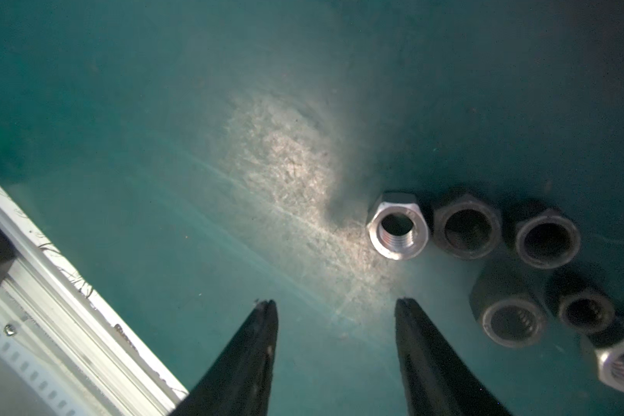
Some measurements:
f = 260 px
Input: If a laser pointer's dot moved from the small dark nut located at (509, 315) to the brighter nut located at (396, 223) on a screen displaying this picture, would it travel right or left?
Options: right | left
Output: left
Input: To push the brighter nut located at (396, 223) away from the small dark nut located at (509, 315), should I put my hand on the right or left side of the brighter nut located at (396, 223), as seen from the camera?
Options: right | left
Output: right
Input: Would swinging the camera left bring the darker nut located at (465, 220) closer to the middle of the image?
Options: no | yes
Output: no
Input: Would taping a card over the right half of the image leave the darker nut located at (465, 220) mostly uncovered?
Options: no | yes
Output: no
